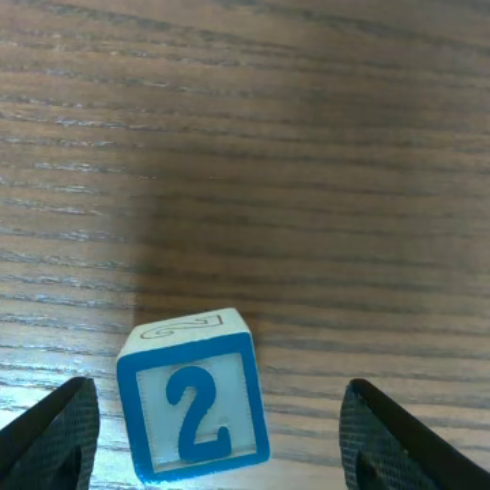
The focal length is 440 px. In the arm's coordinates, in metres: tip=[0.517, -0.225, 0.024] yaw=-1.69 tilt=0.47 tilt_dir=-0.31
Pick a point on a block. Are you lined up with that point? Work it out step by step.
Block: pixel (189, 383)
Spot straight below the gripper: (211, 401)
Offset right in the picture ≈ -0.005 m
Offset up in the picture ≈ 0.006 m
Picture right, in the arm's axes = (cos(yaw), sin(yaw)) = (cos(-1.69), sin(-1.69)) = (-0.119, -0.993)
Picture up, in the arm's axes = (-sin(yaw), cos(yaw)) = (0.993, -0.119)
Move = offset right × picture right + offset up × picture up = -0.005 × (-0.119, -0.993) + 0.006 × (0.993, -0.119) = (0.007, 0.004) m
Goal = tip + move = (0.517, -0.225) + (0.007, 0.004) = (0.524, -0.221) m
Distance to move = √(0.007² + 0.004²) = 0.008 m
Lined up (within 0.02 m)? 0.008 < 0.02, so yes
